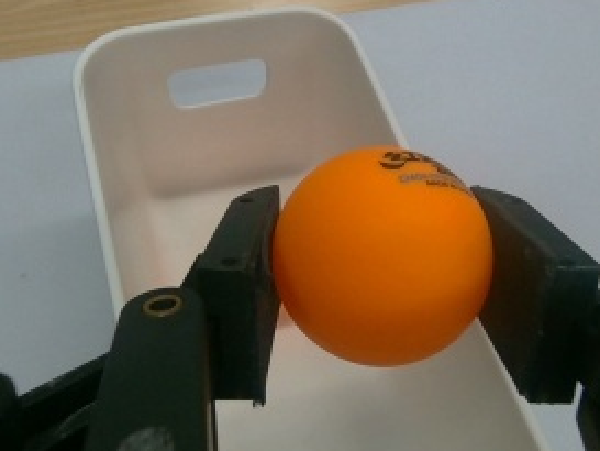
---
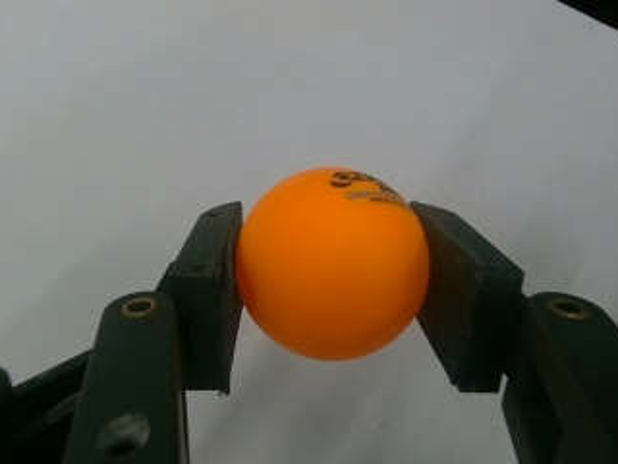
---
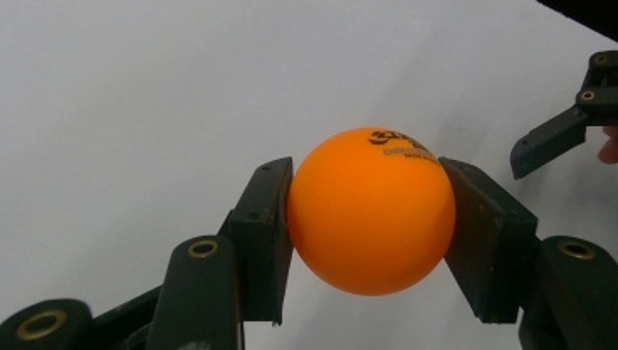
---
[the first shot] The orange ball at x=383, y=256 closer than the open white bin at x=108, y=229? yes
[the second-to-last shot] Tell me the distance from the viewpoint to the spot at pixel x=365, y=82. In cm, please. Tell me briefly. Roughly 20.9 cm.
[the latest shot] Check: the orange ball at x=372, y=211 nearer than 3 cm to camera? no
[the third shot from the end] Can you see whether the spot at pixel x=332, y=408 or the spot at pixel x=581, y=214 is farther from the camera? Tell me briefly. Looks like the spot at pixel x=581, y=214.
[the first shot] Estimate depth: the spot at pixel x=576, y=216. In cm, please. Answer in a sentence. Its depth is about 26.2 cm.
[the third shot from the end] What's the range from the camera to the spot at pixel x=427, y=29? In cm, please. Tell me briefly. Roughly 31.8 cm.
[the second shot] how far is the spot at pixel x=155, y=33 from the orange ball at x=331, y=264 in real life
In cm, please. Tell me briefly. About 17.6 cm.
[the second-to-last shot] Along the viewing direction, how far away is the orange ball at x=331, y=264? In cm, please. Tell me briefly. 7.8 cm or so.
